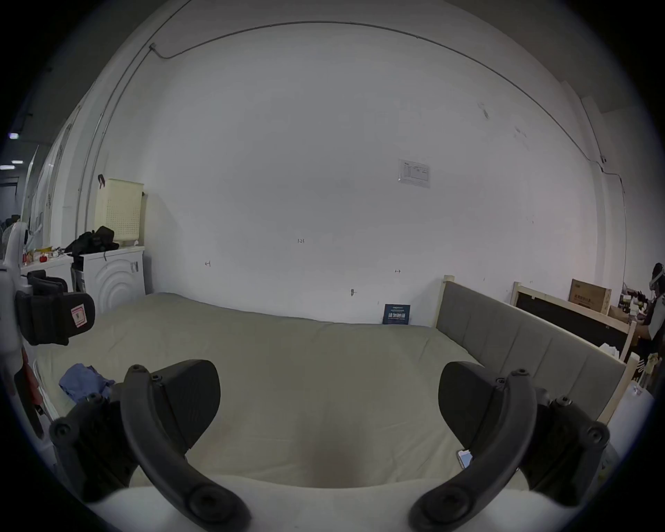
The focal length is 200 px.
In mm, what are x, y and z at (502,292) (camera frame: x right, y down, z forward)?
(1405, 214, 1220)

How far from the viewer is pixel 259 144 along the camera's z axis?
1.054 meters

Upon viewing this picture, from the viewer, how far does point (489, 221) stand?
3.764 ft

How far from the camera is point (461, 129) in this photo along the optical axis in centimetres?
105.1

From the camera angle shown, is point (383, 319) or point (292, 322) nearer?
point (292, 322)

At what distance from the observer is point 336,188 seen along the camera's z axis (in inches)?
43.79

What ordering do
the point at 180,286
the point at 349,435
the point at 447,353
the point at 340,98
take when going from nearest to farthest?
the point at 349,435 → the point at 447,353 → the point at 340,98 → the point at 180,286

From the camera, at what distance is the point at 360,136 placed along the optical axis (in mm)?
1066

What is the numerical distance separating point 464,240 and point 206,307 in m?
1.769

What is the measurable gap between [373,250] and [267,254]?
25.32 inches

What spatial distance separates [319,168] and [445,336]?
1221 millimetres

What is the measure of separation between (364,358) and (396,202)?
90.0 cm

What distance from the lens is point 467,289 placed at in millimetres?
890

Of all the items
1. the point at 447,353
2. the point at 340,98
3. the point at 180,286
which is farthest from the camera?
the point at 180,286

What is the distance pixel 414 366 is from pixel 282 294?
846 mm

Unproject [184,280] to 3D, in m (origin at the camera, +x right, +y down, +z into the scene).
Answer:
(-1.074, 0.097, 1.162)

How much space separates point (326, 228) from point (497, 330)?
3.365 feet

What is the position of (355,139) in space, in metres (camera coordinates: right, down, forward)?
(0.142, -0.802, 1.068)

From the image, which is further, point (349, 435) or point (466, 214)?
point (466, 214)

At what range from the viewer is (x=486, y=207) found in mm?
1133

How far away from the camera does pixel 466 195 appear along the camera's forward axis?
3.684 ft

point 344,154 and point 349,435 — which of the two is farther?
point 344,154

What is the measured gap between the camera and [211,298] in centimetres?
118.0
